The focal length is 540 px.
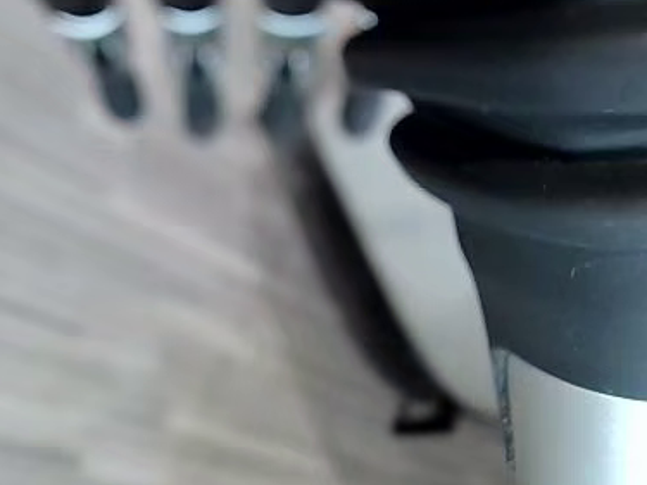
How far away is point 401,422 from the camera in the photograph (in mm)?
859

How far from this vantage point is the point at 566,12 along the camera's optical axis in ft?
0.21

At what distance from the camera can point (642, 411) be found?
99 millimetres

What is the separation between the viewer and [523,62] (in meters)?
0.07

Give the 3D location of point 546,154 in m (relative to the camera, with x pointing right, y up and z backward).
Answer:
(0.030, 0.012, -0.078)

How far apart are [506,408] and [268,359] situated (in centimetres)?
60.2

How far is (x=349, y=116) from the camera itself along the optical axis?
0.18 metres

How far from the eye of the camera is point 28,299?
1.647 ft

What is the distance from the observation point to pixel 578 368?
0.10 meters

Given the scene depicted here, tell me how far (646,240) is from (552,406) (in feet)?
0.15

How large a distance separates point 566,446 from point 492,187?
59 millimetres

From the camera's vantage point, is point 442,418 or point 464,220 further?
point 442,418

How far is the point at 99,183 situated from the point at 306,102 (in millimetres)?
455

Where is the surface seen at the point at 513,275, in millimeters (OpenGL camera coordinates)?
(31, -5, -94)

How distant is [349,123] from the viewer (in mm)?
199

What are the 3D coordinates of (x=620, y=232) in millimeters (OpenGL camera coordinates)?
(37, 1, -73)

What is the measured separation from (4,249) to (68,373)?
0.14m

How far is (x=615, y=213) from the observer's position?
0.238 feet
